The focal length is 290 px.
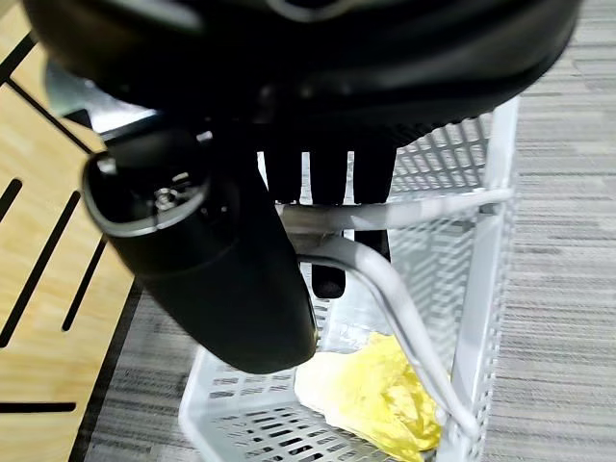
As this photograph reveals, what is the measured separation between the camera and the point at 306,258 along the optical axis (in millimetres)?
99

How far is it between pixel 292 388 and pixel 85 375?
0.465 meters

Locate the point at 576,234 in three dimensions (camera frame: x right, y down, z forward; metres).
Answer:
(0.577, -0.014, 0.619)

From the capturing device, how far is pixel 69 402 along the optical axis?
1.732ft

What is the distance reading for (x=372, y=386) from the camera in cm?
33.0

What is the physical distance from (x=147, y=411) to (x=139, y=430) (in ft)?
0.119

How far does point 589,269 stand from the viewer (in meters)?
0.582

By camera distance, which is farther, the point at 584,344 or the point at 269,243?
the point at 584,344

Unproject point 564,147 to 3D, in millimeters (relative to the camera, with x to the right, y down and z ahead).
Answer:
(648, -235, 726)

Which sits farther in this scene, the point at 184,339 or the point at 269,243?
the point at 184,339

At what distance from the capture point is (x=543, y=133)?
0.757 m

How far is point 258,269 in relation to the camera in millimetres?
71

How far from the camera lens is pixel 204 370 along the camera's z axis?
0.330m

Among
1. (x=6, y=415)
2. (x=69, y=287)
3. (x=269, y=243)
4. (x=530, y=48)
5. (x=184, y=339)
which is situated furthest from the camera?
(x=184, y=339)

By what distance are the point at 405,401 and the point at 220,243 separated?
1.097 feet

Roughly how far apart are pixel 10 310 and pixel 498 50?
643 millimetres

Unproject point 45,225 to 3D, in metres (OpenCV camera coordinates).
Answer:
(-0.453, -0.026, 0.499)

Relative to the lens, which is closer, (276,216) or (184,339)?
(276,216)

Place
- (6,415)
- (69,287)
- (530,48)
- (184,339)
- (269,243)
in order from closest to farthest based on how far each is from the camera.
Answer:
(530,48) < (269,243) < (6,415) < (69,287) < (184,339)

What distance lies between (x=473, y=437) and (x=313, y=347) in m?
0.187

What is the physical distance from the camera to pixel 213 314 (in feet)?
0.246

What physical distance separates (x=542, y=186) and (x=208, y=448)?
83.8cm

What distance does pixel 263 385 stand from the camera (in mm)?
351
